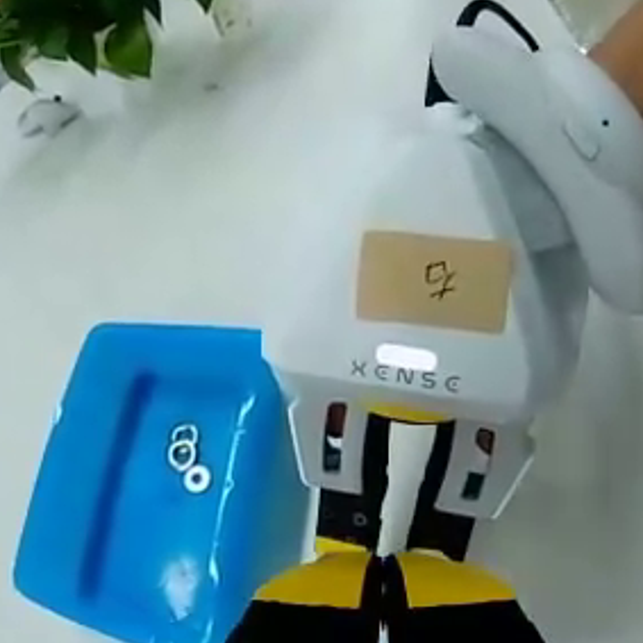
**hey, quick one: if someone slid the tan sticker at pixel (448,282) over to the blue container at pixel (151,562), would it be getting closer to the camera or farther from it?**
Farther.

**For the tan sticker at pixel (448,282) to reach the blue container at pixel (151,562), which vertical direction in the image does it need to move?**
Down.

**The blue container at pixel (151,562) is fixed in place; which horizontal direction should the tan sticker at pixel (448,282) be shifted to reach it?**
Left.

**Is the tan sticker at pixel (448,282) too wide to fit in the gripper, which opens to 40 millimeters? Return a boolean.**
False

